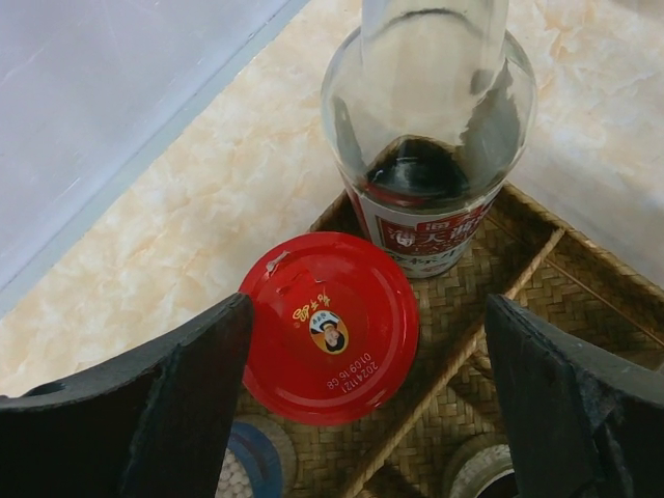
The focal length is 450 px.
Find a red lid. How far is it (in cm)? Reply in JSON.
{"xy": [327, 285], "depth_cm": 15.0}
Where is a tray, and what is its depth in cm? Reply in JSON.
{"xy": [379, 457], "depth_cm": 21.2}
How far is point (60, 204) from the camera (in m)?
0.323
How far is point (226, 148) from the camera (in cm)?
32.6
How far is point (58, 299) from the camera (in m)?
0.309
